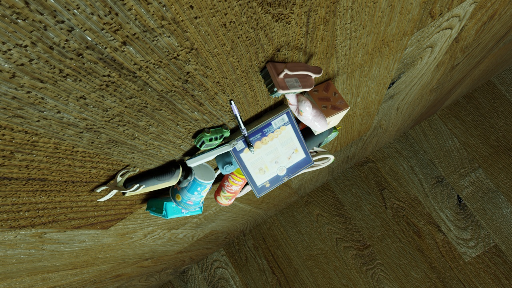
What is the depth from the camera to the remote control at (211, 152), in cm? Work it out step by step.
Opposite edges: (186, 164), (237, 143)
True size across the view ≈ 12.9 cm
Size in the image = √((237 − 186)² + (164 − 143)²) = 55 px
Focal length ≈ 370 px
Depth = focal length × true size / size in the image = 370 × 12.9 / 55 = 86.8 cm
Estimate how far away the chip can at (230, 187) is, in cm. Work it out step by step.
Opposite edges: (241, 170), (217, 203)
True size across the view ≈ 12.4 cm
Size in the image = √((241 − 217)² + (203 − 170)²) = 41 px
Depth = focal length × true size / size in the image = 370 × 12.4 / 41 = 111.9 cm
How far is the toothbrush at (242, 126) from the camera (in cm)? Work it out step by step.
Opposite edges: (230, 99), (253, 153)
True size across the view ≈ 13.0 cm
Size in the image = √((253 − 230)² + (153 − 99)²) = 59 px
Depth = focal length × true size / size in the image = 370 × 13.0 / 59 = 81.5 cm
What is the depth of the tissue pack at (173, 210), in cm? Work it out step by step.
Opposite edges: (148, 200), (202, 213)
True size across the view ≈ 15.1 cm
Size in the image = √((202 − 148)² + (213 − 200)²) = 56 px
Depth = focal length × true size / size in the image = 370 × 15.1 / 56 = 99.8 cm
